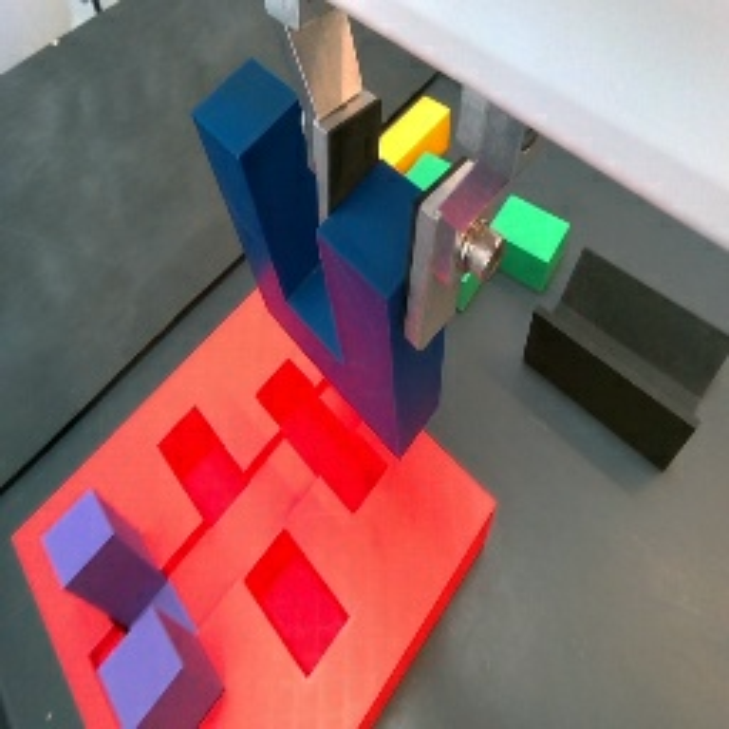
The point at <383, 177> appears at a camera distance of 14.3 centimetres.
